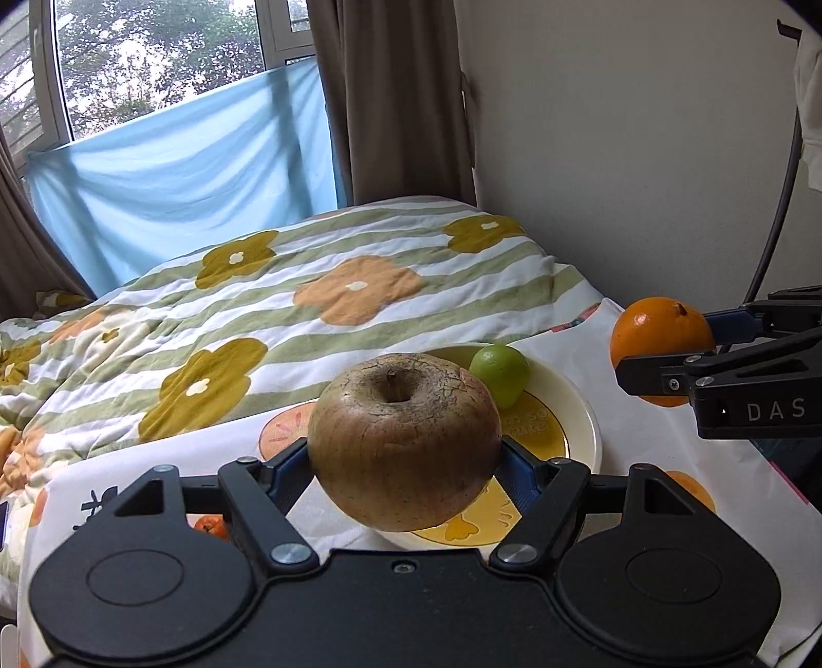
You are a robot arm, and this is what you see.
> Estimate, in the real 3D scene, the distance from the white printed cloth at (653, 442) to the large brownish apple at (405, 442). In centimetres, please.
27.7 cm
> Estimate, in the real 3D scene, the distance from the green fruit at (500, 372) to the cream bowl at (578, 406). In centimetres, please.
7.1 cm
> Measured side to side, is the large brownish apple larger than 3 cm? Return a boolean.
True
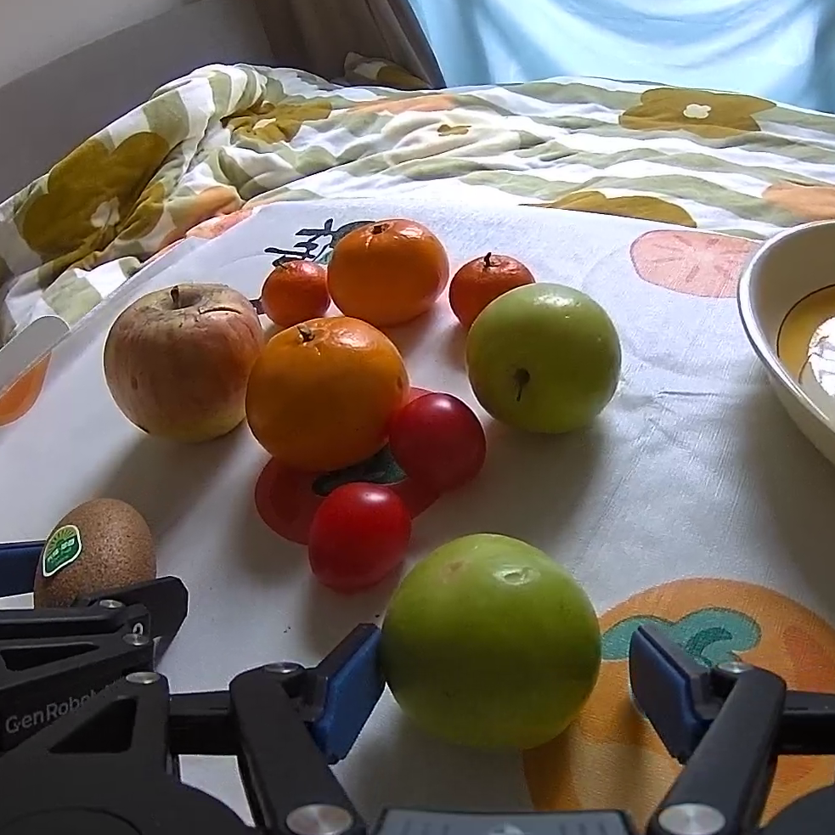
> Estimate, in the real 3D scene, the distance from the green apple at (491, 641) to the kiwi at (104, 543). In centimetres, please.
13.9 cm
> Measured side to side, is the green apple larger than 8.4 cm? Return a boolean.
False
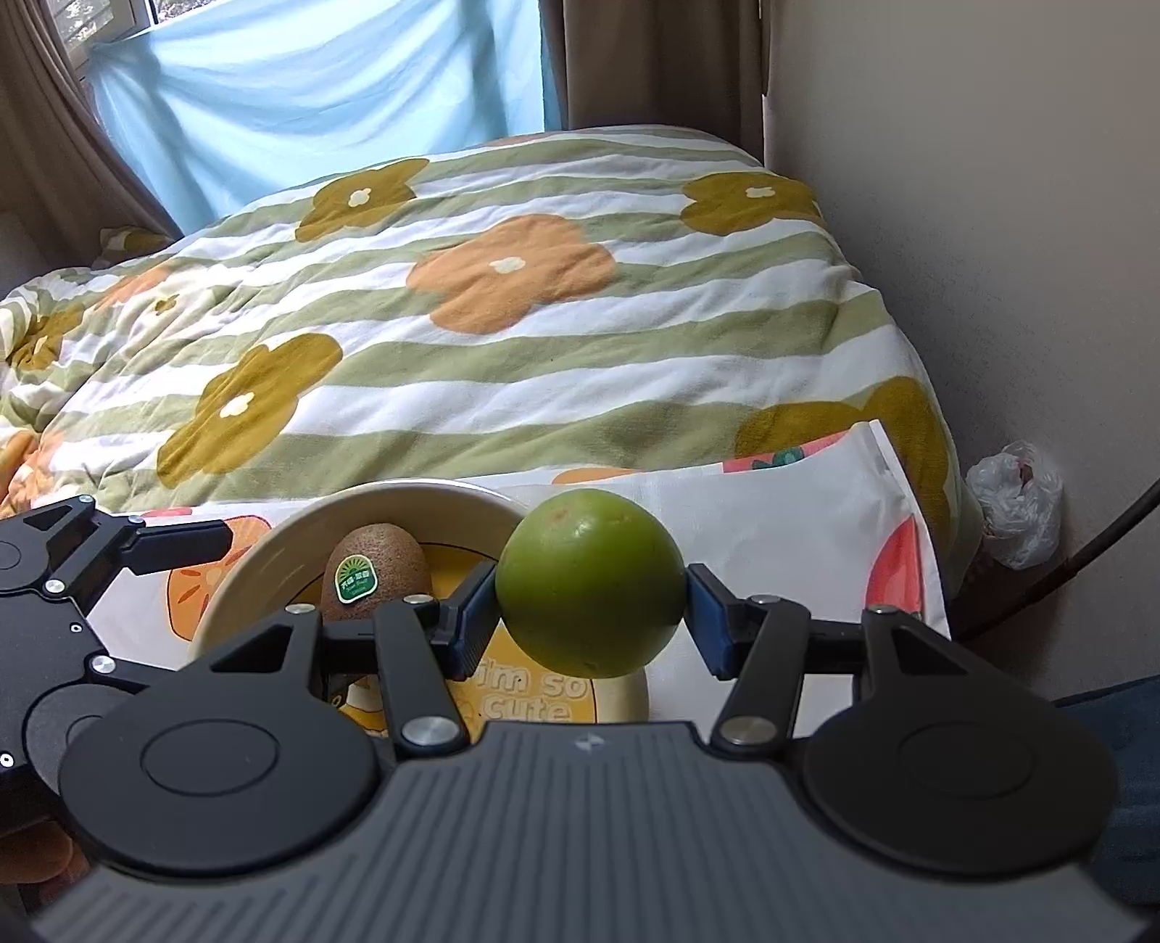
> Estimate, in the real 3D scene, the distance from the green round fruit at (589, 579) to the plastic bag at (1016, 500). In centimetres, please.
66.5 cm
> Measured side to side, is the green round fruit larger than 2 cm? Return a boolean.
True
